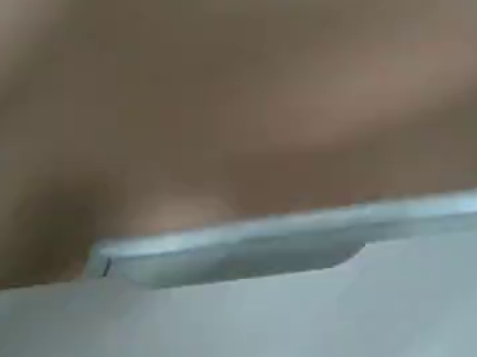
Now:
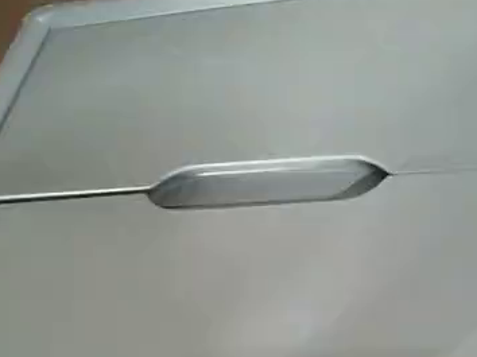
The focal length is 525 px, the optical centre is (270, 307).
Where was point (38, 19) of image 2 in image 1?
[100, 252]
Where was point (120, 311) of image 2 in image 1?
out of view
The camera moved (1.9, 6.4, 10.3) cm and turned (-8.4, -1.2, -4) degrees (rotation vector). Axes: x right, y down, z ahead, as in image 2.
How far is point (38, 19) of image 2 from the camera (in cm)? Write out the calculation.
Match in image 1: (100, 252)
Lens distortion: small
Corrected for the turn = (100, 252) rotated by (8.4, 1.2, 4) degrees = (115, 161)
Disparity in y = 161 − 19 = 142 px
Pixels from centre = 161 − 307 = -146 px
Depth = (focal length × move down − pixels from centre × move ahead) ÷ disparity = (525 × 6.4 − (-146) × 10.3) ÷ 142 = (3360 − (-1503.8)) ÷ 142 = 4863.8 ÷ 142 = 34.3 cm
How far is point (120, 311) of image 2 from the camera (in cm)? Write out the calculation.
Match in image 1: out of view, so can't triangulate
Depth ≈ 20.4 cm
